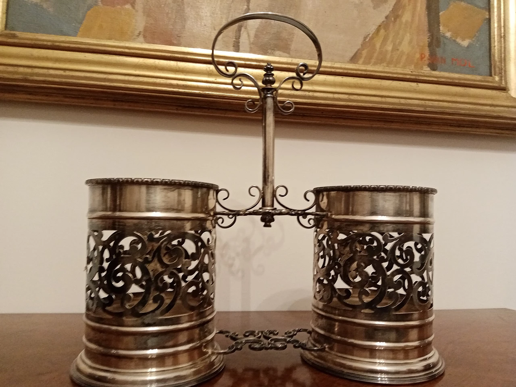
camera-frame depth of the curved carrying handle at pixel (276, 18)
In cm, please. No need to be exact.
roughly 37 cm

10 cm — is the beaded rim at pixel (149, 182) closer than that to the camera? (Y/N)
N

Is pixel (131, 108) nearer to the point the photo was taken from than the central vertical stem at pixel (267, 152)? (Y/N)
N

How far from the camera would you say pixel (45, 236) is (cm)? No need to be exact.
roughly 50 cm

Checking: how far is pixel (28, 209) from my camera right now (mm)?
roughly 500 mm

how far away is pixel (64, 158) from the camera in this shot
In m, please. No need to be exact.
roughly 0.51 m

